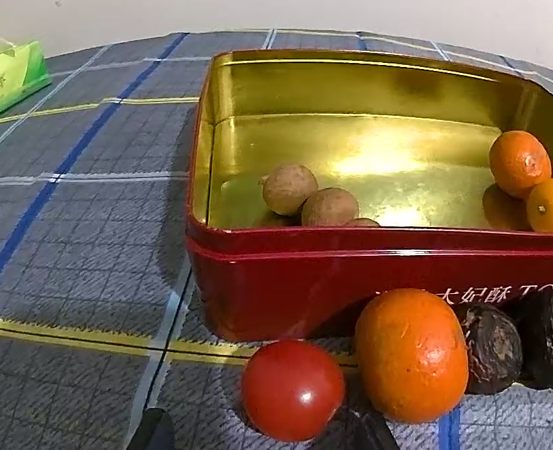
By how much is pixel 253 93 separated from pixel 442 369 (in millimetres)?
214

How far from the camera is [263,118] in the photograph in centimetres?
27.3

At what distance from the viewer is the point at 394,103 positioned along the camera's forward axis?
0.902ft

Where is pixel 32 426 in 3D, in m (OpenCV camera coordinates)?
(-0.088, 0.068, 0.115)

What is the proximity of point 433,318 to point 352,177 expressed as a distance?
0.128 m

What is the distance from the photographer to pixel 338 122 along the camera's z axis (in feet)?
0.889

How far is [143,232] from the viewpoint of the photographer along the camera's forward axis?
7.52 inches

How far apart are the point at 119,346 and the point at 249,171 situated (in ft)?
0.398

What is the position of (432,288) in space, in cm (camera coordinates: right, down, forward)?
(5.2, 2.0, 12.9)

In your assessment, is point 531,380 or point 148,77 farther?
point 148,77

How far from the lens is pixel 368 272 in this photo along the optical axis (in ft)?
0.404

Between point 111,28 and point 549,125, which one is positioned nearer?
point 549,125

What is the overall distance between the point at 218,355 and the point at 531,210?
0.557ft

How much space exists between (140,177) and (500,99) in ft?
0.845

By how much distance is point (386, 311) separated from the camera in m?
0.111

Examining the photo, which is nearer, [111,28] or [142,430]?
[142,430]

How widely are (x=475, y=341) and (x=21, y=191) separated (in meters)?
0.257

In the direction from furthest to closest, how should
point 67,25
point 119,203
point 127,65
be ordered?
point 67,25 > point 127,65 > point 119,203

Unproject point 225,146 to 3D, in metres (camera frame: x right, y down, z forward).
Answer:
(-0.030, -0.048, 0.247)

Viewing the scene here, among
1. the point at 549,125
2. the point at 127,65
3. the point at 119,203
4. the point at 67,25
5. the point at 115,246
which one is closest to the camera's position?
the point at 115,246

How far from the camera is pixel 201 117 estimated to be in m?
0.170

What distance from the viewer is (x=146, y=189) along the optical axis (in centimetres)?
21.8

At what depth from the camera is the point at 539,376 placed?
11.9 cm
